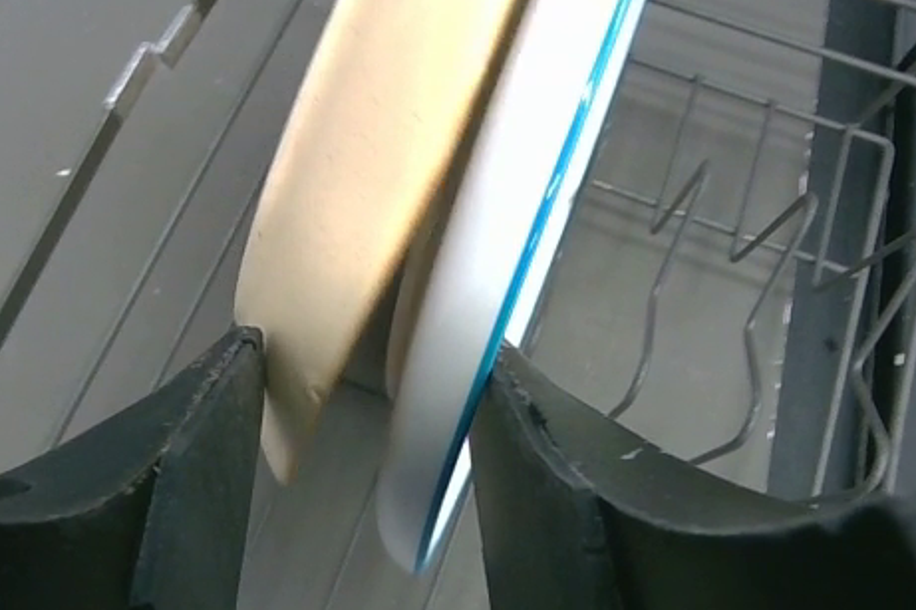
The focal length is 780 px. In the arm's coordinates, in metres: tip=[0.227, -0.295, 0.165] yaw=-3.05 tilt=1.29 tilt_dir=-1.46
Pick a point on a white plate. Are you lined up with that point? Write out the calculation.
White plate: pixel (559, 76)
Where the gripper would land if lowered straight down: (360, 345)
Offset right in the image ≈ 0.032 m
Offset up in the image ≈ 0.024 m
Image right, in the arm's axes = (cos(yaw), sin(yaw)) = (cos(-3.05), sin(-3.05)) = (-0.996, -0.091)
Image up, in the arm's axes = (-sin(yaw), cos(yaw)) = (0.091, -0.996)
Move = offset right × image right + offset up × image up = 0.032 × (-0.996, -0.091) + 0.024 × (0.091, -0.996) = (-0.030, -0.027) m
Goal = tip + move = (0.227, -0.295) + (-0.030, -0.027) = (0.197, -0.322) m
Distance to move = √((-0.030)² + (-0.027)²) = 0.040 m
Lined up (within 0.02 m)? 0.040 ≥ 0.02, so no
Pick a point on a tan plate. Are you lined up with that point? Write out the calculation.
Tan plate: pixel (428, 4)
Where the gripper would land if lowered straight down: (360, 345)
Offset right in the image ≈ 0.014 m
Offset up in the image ≈ 0.047 m
Image right, in the arm's axes = (cos(yaw), sin(yaw)) = (cos(-3.05), sin(-3.05)) = (-0.996, -0.091)
Image up, in the arm's axes = (-sin(yaw), cos(yaw)) = (0.091, -0.996)
Move = offset right × image right + offset up × image up = 0.014 × (-0.996, -0.091) + 0.047 × (0.091, -0.996) = (-0.010, -0.048) m
Goal = tip + move = (0.227, -0.295) + (-0.010, -0.048) = (0.217, -0.343) m
Distance to move = √((-0.010)² + (-0.048)²) = 0.049 m
Lined up (within 0.02 m)? 0.049 ≥ 0.02, so no
